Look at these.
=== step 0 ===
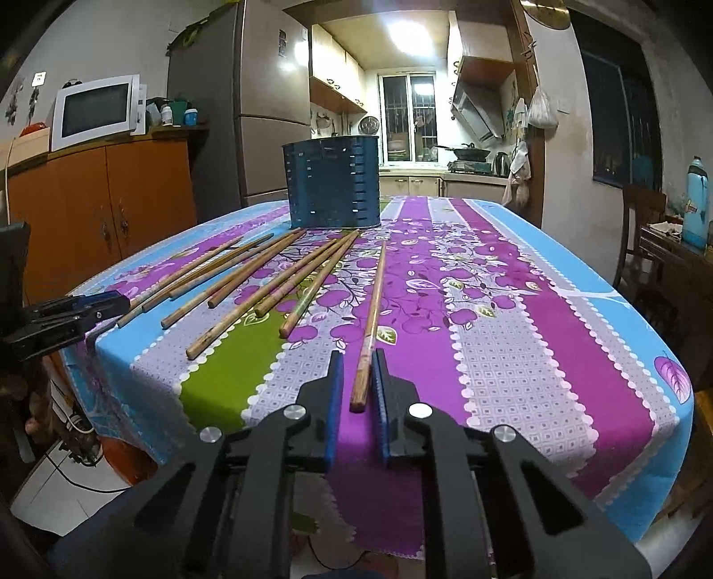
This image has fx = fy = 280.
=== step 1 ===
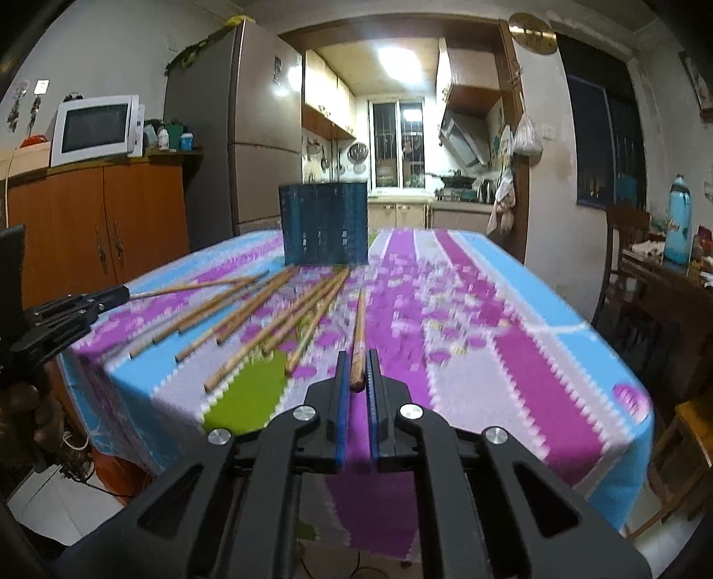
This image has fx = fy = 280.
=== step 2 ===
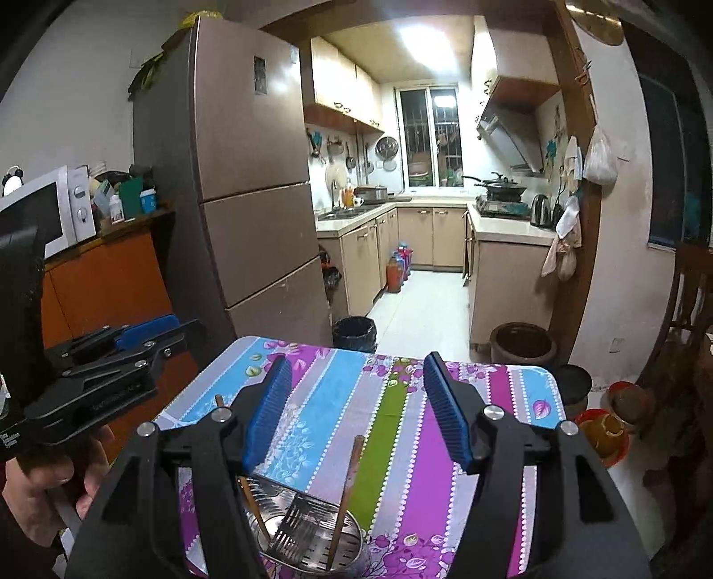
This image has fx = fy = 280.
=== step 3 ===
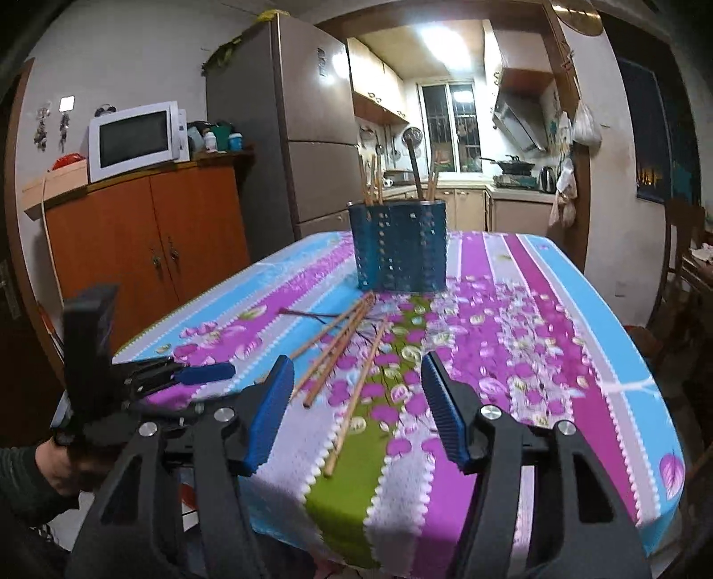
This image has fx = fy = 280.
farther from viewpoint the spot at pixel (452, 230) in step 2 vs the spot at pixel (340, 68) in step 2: the spot at pixel (452, 230) in step 2
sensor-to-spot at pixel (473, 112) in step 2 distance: 248.7 centimeters
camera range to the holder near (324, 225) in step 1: 41.8 centimeters
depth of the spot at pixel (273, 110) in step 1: 107.9 centimeters
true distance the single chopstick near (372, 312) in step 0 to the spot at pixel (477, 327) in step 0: 6.7 centimeters
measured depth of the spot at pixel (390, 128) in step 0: 322.9 centimeters
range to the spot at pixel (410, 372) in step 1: 18.7 centimeters
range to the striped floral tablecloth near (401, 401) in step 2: 46.2 centimeters
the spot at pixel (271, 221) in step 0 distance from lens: 51.8 centimeters
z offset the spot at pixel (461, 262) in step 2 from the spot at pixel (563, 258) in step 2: 184.4 centimeters
